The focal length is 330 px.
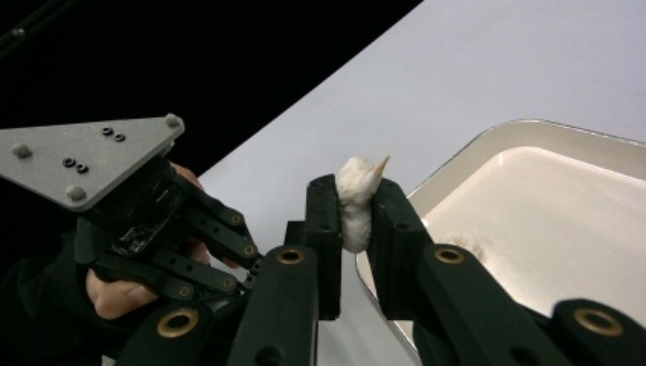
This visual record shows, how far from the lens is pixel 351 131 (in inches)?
14.28

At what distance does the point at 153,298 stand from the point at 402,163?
20.4 cm

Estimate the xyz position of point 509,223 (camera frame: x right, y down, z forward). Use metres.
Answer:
(0.106, 0.023, 0.187)

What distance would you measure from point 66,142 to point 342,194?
0.428ft

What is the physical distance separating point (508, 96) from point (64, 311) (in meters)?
0.38

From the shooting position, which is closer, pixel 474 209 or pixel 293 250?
pixel 293 250

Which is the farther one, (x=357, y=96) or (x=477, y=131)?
(x=357, y=96)

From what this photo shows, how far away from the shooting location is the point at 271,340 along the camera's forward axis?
4.9cm

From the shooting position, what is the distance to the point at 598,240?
156 mm

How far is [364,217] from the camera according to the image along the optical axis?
0.322 ft

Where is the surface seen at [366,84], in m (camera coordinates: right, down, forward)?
(0.057, -0.126, 0.425)

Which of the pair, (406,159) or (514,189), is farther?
(406,159)

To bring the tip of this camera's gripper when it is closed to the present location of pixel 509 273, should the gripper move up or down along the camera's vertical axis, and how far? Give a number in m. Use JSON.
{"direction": "down", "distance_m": 0.040}

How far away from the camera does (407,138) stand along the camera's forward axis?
0.982ft

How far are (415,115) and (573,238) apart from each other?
7.25 inches

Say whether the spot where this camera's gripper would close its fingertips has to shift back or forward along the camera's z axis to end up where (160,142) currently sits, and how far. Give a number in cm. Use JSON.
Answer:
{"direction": "forward", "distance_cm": 3.9}

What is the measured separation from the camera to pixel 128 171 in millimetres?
144

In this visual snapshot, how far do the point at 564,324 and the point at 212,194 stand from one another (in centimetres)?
43.4

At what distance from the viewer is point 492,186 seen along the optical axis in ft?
0.69

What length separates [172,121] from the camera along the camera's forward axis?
156mm

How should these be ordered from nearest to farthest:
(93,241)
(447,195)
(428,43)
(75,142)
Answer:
(75,142) → (93,241) → (447,195) → (428,43)

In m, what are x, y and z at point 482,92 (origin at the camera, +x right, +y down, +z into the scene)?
(0.139, -0.079, 0.287)

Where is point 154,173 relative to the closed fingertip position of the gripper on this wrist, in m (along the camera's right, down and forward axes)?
(-0.094, -0.011, 0.054)

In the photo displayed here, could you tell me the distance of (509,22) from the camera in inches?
13.53

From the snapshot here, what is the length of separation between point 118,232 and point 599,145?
255mm

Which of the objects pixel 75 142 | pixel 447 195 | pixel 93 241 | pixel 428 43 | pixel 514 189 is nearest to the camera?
pixel 75 142

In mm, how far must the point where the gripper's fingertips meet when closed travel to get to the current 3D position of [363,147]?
222
